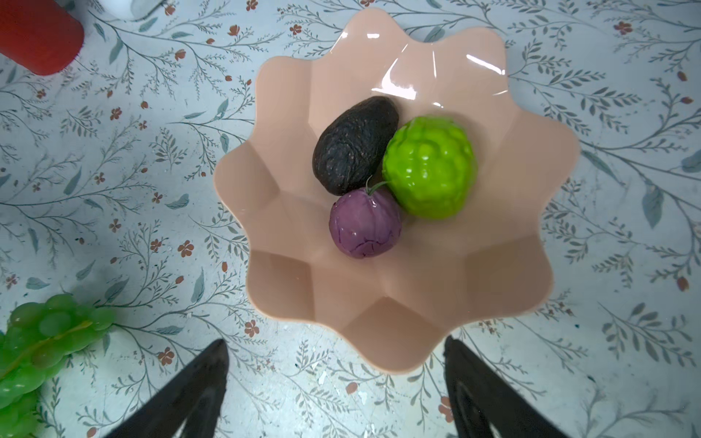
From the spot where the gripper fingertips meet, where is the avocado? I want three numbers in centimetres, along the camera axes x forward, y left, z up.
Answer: (9.9, -1.4, 10.0)
